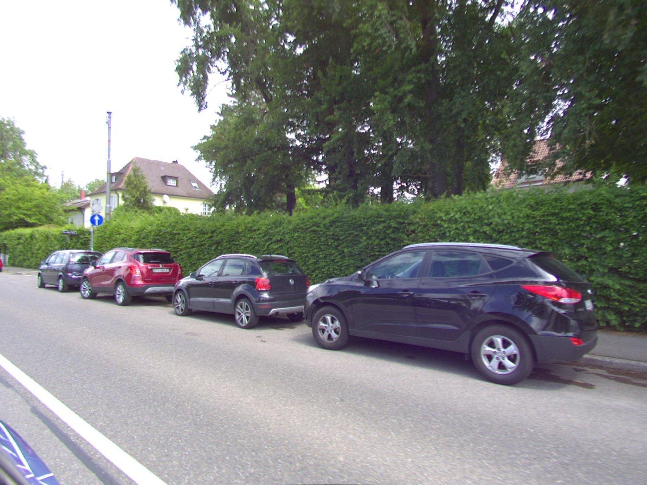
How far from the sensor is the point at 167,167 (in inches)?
1896

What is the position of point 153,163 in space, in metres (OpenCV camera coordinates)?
(-19.64, -8.87, 46.99)

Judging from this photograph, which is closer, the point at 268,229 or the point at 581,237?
the point at 581,237

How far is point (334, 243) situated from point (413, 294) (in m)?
5.96

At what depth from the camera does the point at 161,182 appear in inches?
1786

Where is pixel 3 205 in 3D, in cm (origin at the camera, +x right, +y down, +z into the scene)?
(-3287, -374, 4213)

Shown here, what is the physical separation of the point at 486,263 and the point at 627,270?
4.06m

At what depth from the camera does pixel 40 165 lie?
6511 cm

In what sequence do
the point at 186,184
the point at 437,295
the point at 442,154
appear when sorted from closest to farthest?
the point at 437,295
the point at 442,154
the point at 186,184

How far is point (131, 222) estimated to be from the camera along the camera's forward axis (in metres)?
21.7

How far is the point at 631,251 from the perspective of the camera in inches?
271

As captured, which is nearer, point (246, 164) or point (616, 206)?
point (616, 206)

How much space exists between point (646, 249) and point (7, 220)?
51863 mm

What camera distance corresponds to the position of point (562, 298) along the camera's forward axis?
174 inches

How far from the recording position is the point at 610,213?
7031 mm

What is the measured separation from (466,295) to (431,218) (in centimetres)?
465

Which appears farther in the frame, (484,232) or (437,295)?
(484,232)

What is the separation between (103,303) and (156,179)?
35627mm

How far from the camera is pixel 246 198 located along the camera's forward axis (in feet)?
85.2

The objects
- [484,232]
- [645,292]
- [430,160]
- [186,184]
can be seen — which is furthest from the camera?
[186,184]

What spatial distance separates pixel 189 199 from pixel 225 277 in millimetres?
39566

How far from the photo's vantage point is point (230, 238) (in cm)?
1459

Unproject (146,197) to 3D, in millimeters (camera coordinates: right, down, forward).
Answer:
(-14598, -3610, 33732)
